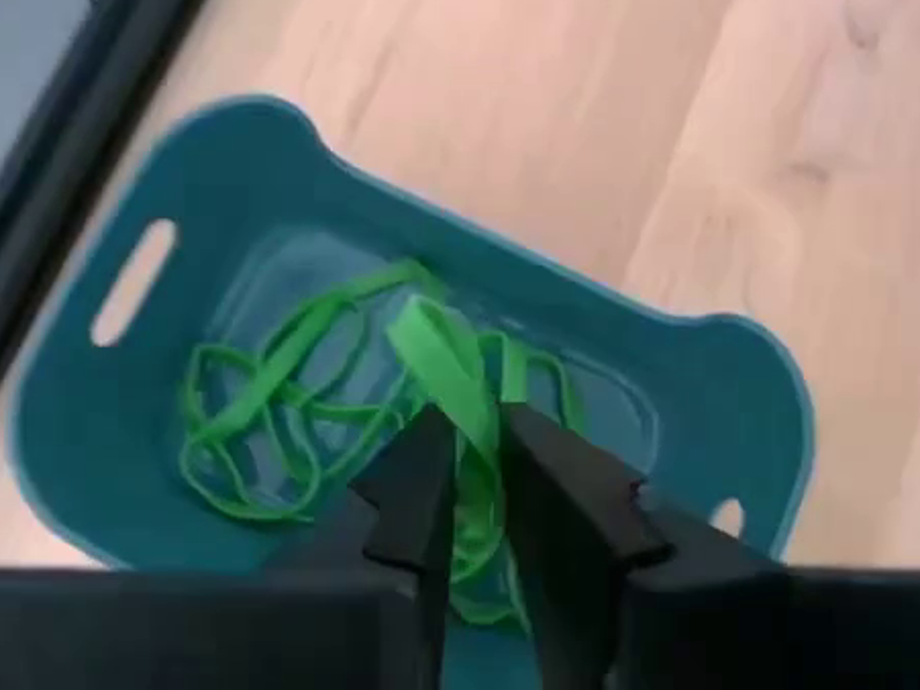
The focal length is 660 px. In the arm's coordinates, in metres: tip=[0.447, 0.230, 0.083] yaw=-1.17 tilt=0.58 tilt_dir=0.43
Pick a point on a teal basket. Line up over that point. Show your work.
Teal basket: at (292, 223)
Spot straight below the gripper: (459, 459)
Error right in the image ≈ -0.046 m
Error up in the image ≈ 0.065 m
Image right, in the arm's axes = (cos(yaw), sin(yaw)) = (cos(-1.17), sin(-1.17)) = (0.390, -0.921)
Image up, in the arm's axes = (-sin(yaw), cos(yaw)) = (0.921, 0.390)
Move = error right × image right + error up × image up = -0.046 × (0.390, -0.921) + 0.065 × (0.921, 0.390) = (0.042, 0.068) m
New position = tip + move = (0.447, 0.230) + (0.042, 0.068) = (0.489, 0.298) m
Distance to move = √(0.042² + 0.068²) = 0.080 m
Lined up already (within 0.02 m)? 0.080 ≥ 0.02, so no
